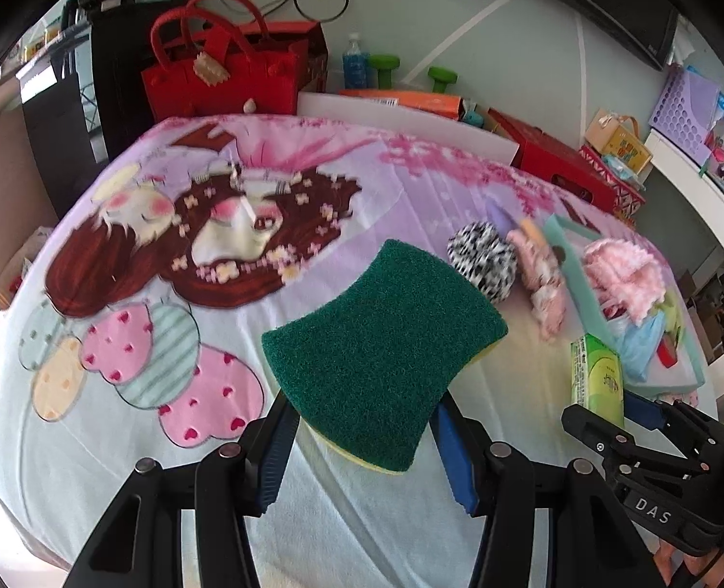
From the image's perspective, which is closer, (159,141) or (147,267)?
(147,267)

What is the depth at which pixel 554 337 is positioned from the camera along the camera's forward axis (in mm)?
214

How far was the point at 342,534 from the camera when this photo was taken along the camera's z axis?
112 mm

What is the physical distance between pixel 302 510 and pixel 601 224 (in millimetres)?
617

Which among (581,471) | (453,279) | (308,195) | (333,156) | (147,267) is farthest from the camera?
(333,156)

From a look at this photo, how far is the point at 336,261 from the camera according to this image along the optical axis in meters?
0.219

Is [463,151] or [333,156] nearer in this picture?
[333,156]

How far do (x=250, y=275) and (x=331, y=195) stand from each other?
120mm

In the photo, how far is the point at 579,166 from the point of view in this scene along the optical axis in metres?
0.516

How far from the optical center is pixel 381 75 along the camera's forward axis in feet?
1.868

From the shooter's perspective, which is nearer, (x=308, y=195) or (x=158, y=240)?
(x=158, y=240)

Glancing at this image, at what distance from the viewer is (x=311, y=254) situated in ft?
0.720

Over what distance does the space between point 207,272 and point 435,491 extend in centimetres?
20.6

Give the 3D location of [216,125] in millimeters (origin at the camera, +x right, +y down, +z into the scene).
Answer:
(-211, -251, 345)

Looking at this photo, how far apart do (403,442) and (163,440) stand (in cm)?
13.2

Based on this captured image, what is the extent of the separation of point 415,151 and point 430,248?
209 millimetres

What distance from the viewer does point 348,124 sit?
413 mm

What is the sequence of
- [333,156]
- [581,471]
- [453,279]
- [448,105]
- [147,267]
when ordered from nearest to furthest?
[581,471] < [453,279] < [147,267] < [333,156] < [448,105]

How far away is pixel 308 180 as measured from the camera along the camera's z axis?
285mm

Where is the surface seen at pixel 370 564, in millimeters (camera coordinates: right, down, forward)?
(4, 134, 102)

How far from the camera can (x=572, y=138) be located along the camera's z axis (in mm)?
656

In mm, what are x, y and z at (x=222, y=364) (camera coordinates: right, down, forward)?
(-82, 40, 157)
